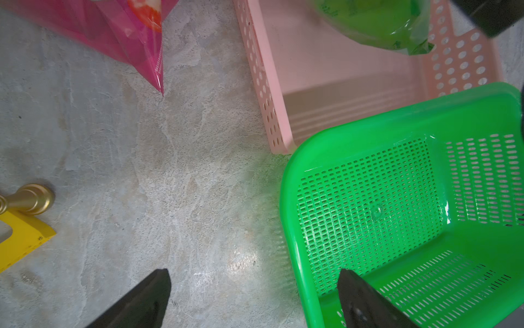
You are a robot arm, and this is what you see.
The magenta bag seen at (119, 26) should sit in the middle of the final image. Adding canvas is not allowed, only trimming: which side, left or right? Answer: Right
Suppose the image is mirrored across its vertical midline. Is the green basket seen at (402, 195) then left or right of centre? Answer: Left
Which way should the gripper drift, right or left, to steer clear of the green basket seen at (402, 195)? Answer: Left
